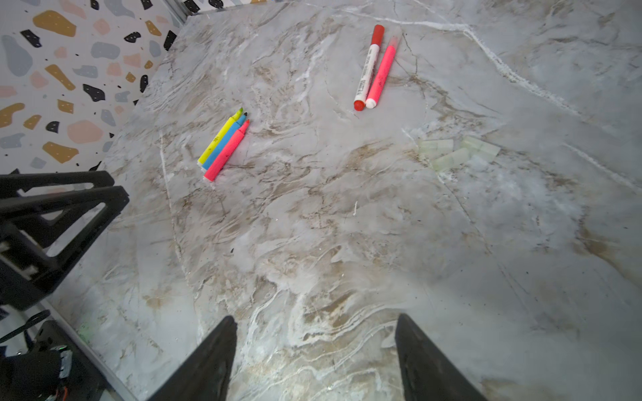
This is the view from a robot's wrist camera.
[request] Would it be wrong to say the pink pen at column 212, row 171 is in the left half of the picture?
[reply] no
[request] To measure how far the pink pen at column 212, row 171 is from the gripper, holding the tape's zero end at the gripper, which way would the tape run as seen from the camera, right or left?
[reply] left
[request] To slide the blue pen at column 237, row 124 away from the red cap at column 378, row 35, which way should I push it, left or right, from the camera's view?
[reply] left
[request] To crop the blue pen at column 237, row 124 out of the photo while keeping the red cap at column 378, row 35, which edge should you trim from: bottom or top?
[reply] bottom
